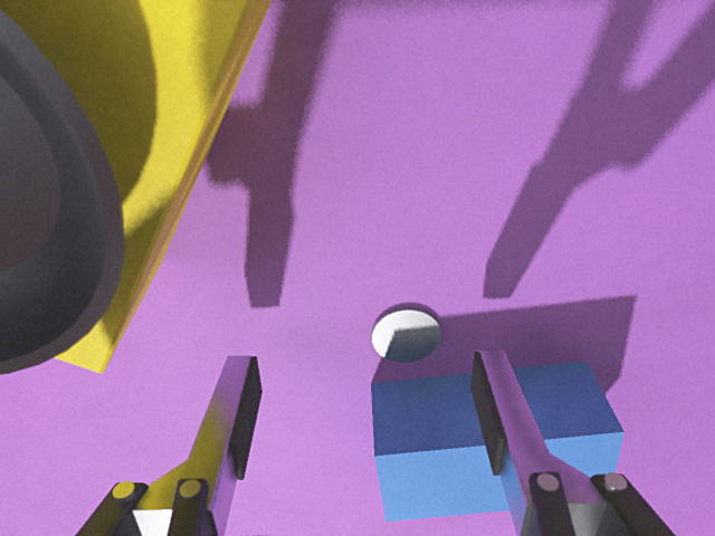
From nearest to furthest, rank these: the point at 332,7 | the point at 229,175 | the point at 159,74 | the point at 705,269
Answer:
the point at 159,74
the point at 332,7
the point at 229,175
the point at 705,269

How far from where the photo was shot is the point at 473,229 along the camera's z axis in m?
0.162

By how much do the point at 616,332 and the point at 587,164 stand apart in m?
0.067

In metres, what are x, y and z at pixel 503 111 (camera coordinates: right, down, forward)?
(0.039, -0.042, 0.142)

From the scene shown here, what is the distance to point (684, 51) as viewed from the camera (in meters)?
0.135

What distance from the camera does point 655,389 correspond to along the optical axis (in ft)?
0.663

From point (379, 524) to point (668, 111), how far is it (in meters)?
0.207

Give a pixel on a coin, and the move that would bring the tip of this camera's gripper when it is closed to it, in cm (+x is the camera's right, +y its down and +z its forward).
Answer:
[406,334], offset (1.4, -1.0, 1.5)

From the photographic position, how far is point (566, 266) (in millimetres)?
170

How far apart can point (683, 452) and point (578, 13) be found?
0.615ft

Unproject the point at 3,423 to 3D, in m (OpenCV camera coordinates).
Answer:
(-0.137, 0.060, 0.207)

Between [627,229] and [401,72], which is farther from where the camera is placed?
[627,229]

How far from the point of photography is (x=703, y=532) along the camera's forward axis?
258 millimetres

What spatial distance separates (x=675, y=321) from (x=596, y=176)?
0.068 metres

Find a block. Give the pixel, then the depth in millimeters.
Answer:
(449, 443), 172 millimeters

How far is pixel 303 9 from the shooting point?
128mm

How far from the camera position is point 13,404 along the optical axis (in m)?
0.201

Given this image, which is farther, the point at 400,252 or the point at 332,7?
the point at 400,252

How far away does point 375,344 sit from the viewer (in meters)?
0.185
